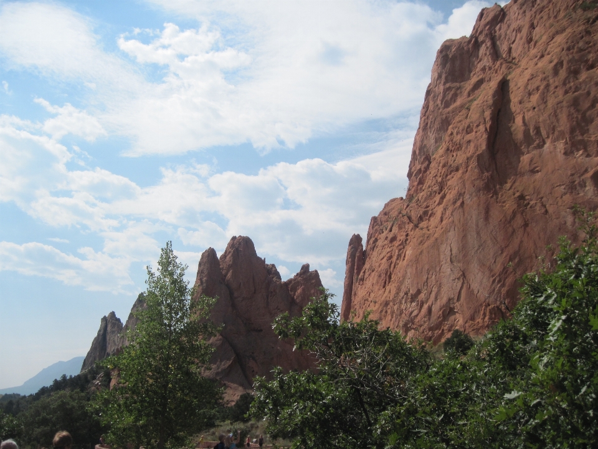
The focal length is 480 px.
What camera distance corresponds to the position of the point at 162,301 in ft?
50.1

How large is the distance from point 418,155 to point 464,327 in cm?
1858

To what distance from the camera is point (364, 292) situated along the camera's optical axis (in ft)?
164

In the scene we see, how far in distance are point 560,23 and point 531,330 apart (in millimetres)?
37374

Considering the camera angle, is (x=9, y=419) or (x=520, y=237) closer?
(x=9, y=419)

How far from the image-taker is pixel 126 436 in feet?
46.6

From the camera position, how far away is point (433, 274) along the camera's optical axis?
38406 mm

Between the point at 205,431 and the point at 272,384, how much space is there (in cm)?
3095

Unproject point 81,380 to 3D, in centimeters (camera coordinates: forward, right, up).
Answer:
(6031, -2722, -1956)

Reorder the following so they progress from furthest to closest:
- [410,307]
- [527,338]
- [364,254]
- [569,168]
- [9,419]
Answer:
[364,254], [410,307], [569,168], [9,419], [527,338]

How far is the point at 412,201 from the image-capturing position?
44.4 meters

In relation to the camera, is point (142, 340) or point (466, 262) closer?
point (142, 340)

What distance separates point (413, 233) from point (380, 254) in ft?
24.8

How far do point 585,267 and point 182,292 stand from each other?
487 inches

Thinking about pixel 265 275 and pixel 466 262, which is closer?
pixel 466 262

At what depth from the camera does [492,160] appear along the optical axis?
37406 mm

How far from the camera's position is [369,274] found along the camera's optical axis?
51469 mm

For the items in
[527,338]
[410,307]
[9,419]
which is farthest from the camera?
[410,307]

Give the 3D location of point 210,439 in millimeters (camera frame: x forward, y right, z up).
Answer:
(33875, -6251, -15112)

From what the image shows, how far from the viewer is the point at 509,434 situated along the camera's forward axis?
16.7 feet

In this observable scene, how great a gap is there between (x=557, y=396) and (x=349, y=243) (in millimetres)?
56108

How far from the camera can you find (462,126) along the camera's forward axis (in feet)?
133

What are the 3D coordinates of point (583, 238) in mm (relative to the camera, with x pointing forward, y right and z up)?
(29562, 17476, -861)
